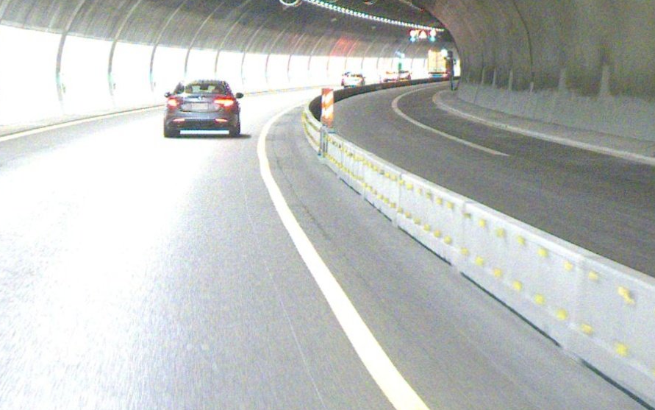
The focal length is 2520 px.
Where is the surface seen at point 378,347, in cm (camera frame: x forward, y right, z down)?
(1428, 29, 80)

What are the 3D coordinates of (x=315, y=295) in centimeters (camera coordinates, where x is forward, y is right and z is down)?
(1760, -9, 62)

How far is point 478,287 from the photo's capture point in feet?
60.9

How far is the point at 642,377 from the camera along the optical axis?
1223 centimetres

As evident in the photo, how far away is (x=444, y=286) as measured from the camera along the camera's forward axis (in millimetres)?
18591

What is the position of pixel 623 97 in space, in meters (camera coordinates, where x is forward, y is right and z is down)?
(64.49, 7.50, -2.71)

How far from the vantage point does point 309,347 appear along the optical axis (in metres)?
14.2

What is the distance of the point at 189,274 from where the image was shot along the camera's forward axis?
19422 millimetres

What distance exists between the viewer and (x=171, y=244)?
73.9 ft

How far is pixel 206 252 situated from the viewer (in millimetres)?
21581

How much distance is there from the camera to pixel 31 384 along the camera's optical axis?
12.4 meters

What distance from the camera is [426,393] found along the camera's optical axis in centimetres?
1226
